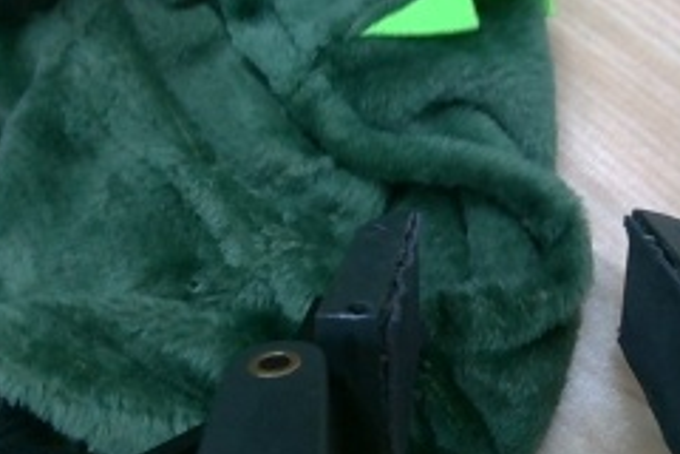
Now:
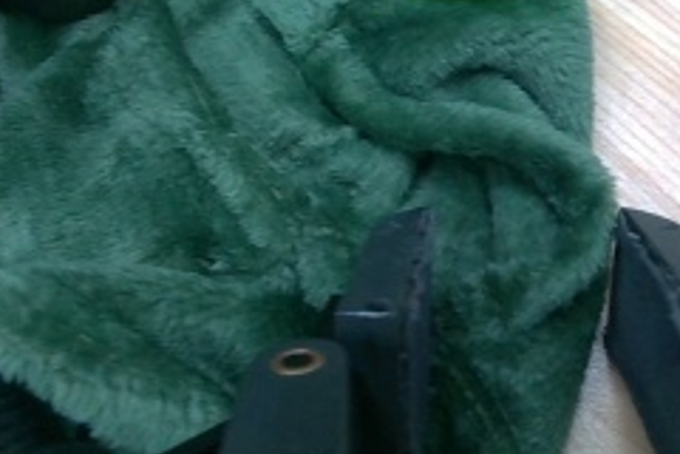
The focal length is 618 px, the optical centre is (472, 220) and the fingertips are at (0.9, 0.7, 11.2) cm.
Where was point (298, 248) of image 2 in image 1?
[269, 263]
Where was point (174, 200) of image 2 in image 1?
[162, 231]
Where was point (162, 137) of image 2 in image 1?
[152, 173]
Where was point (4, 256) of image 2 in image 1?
[11, 290]
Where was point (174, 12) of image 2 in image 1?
[158, 47]
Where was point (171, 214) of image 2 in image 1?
[159, 244]
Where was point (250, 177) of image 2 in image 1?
[229, 203]
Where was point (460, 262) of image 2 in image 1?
[436, 278]
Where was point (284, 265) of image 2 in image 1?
[258, 281]
